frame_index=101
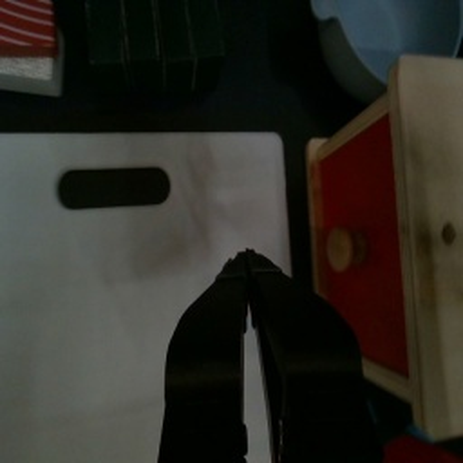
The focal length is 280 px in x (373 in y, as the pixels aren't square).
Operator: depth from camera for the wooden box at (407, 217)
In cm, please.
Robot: 14.4 centimeters
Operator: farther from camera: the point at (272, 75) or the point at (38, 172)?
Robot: the point at (272, 75)
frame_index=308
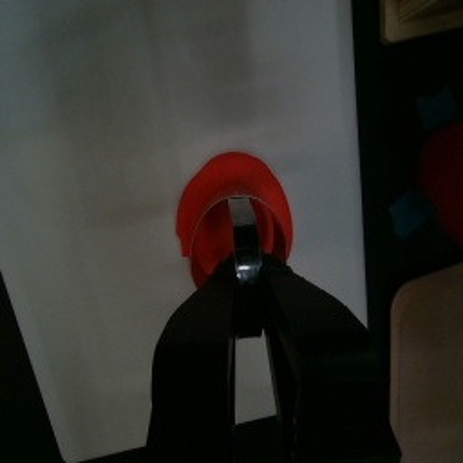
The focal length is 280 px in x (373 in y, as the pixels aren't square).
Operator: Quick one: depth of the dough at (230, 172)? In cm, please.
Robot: 19.4 centimeters
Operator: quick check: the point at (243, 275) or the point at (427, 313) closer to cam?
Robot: the point at (243, 275)
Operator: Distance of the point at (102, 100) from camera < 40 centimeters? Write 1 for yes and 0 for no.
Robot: 1
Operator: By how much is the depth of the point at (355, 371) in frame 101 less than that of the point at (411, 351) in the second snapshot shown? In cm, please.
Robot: 16.9 centimeters
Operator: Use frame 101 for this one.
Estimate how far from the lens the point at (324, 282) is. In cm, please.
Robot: 22.7 centimeters
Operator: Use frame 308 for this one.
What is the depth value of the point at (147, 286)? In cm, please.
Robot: 21.9 centimeters
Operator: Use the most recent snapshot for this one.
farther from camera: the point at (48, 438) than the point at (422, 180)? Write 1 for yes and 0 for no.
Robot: 1
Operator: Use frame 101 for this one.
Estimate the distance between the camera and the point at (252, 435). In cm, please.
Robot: 22.2 centimeters
